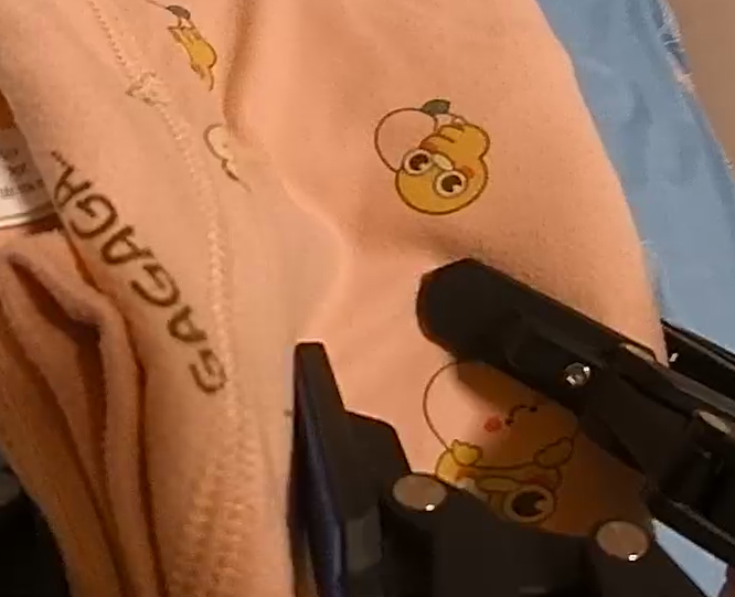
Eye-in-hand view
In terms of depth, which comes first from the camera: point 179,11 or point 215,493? point 215,493
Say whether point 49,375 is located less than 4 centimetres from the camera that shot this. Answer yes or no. no
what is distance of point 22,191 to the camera 8.9 centimetres
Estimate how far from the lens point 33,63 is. 8.8 centimetres
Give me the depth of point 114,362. 8.2 centimetres
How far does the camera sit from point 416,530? 8.0 centimetres
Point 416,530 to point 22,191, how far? 7.2 centimetres
